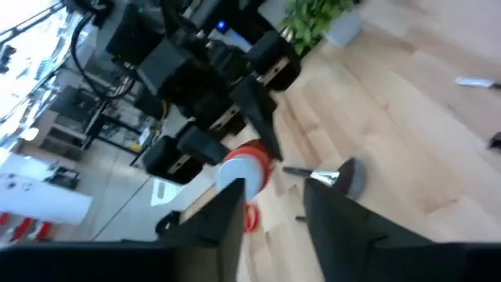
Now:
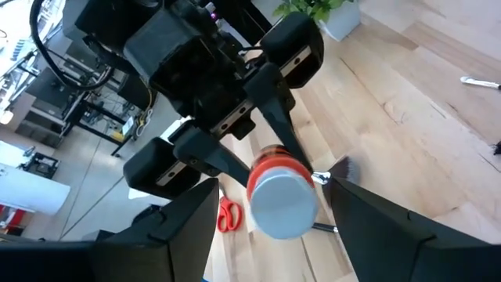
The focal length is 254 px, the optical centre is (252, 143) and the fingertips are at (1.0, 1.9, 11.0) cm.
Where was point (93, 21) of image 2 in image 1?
[118, 46]
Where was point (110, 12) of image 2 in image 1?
[131, 38]
